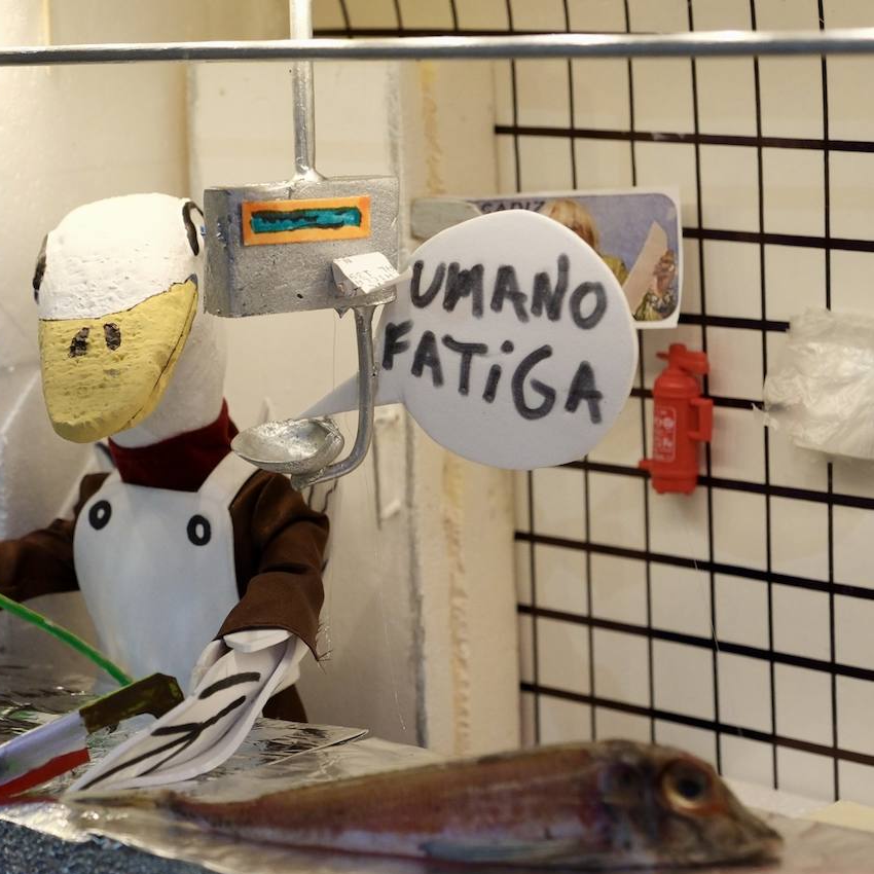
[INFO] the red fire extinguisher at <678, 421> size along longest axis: 6 cm
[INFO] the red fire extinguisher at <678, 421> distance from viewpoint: 118 cm
